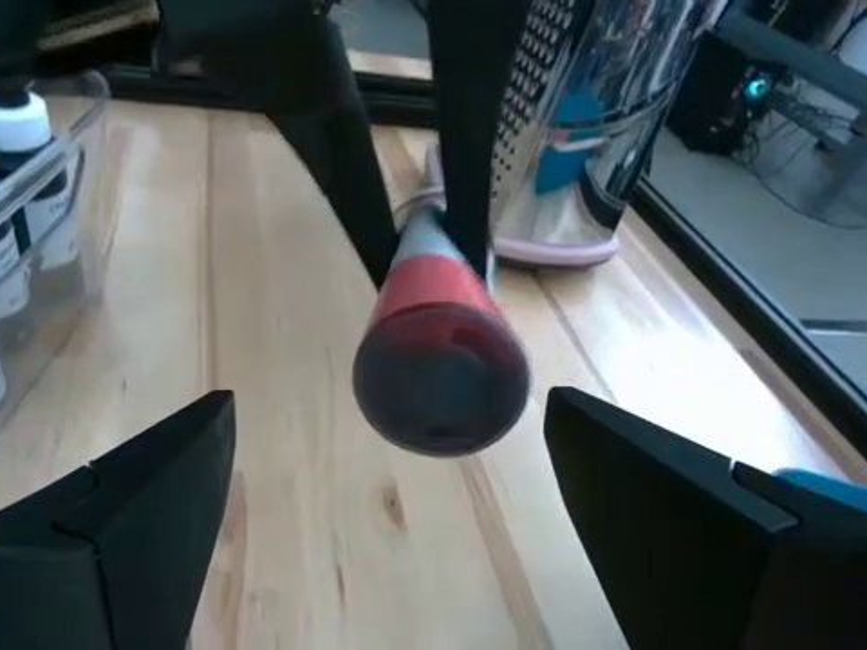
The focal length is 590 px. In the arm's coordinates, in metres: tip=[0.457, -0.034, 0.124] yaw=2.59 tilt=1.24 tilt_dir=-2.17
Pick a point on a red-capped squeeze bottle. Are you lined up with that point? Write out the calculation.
Red-capped squeeze bottle: pixel (443, 367)
Going straight down, the gripper lands at: (406, 420)
Error right in the picture ≈ 0.004 m
Error up in the picture ≈ 0.003 m
Picture right, in the arm's axes = (cos(yaw), sin(yaw)) = (cos(2.59), sin(2.59)) = (-0.852, 0.524)
Picture up, in the arm's axes = (-sin(yaw), cos(yaw)) = (-0.524, -0.852)
Move = error right × picture right + error up × picture up = 0.004 × (-0.852, 0.524) + 0.003 × (-0.524, -0.852) = (-0.005, 0.000) m
Goal = tip + move = (0.457, -0.034) + (-0.005, 0.000) = (0.452, -0.034) m
Length of the move = √((-0.005)² + 0.000²) = 0.005 m
Lined up (within 0.02 m)? 0.005 < 0.02, so yes
